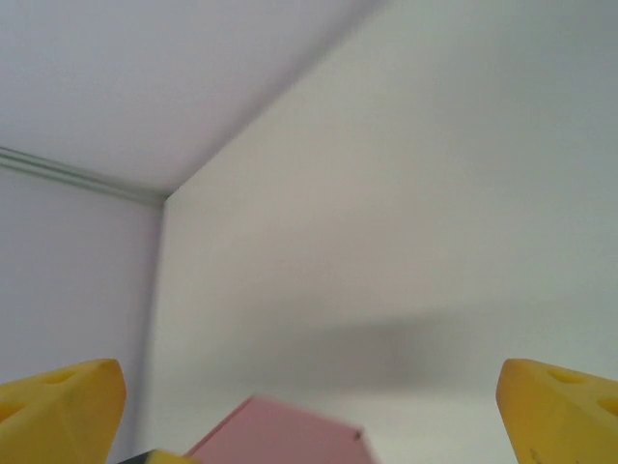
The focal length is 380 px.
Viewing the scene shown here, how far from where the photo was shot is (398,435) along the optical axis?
0.32 meters

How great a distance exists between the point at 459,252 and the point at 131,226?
81.8 cm

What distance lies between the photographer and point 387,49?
41.7 centimetres

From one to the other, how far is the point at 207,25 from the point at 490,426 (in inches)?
21.47

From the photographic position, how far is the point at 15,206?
77.2 centimetres

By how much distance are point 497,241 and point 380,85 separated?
22.2 centimetres

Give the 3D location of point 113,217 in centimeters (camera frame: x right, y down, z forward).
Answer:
(-46.8, -3.2, 89.0)

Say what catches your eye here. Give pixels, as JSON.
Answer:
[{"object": "pink box", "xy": [281, 436]}]

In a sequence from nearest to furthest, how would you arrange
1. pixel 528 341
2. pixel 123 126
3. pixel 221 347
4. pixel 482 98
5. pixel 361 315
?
pixel 528 341 → pixel 482 98 → pixel 361 315 → pixel 221 347 → pixel 123 126

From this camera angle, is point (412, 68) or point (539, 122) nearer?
point (539, 122)

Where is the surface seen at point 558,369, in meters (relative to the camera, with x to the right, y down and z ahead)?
(0.055, 0.031, 0.083)

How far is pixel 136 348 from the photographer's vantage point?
32.98 inches

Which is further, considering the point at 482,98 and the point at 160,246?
the point at 160,246

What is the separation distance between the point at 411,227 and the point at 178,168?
65.2 cm

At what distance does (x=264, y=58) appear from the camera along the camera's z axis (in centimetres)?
56.3

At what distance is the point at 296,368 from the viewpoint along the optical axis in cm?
44.0

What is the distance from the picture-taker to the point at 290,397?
43.9 cm

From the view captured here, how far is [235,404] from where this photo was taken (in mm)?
525
